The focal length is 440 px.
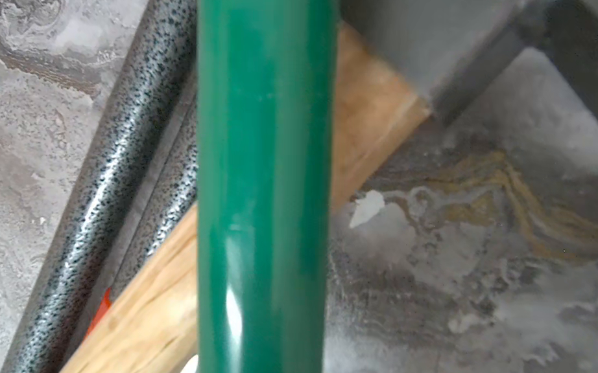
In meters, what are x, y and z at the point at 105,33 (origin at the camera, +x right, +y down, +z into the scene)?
(-0.090, -0.066, 0.193)

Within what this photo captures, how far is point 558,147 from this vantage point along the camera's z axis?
11.4cm

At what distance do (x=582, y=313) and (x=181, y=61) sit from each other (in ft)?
0.420

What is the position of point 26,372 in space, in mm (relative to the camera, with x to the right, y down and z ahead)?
(-106, 67, 159)

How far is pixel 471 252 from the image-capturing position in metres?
0.121

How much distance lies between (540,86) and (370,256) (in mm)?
61

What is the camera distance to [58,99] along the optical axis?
0.671 feet

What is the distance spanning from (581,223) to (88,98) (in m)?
0.191

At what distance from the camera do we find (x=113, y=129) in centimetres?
14.2

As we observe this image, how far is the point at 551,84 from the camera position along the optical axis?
0.116 m

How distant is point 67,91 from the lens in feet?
0.662

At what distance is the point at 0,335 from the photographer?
0.689 feet

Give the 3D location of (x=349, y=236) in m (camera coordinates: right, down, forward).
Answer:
(0.015, 0.014, 0.135)

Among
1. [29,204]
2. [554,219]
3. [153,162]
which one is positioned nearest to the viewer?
[554,219]

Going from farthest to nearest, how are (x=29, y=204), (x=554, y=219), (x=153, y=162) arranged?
1. (x=29, y=204)
2. (x=153, y=162)
3. (x=554, y=219)

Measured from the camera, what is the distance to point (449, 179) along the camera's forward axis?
0.409 ft

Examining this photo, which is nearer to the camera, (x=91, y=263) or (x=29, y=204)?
(x=91, y=263)

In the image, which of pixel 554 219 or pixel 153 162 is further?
pixel 153 162

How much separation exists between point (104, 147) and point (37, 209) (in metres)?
0.092

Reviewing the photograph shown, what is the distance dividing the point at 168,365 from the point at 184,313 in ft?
0.043

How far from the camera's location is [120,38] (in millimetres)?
188

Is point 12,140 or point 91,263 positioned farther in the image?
point 12,140

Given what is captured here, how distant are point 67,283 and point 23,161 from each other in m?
0.095
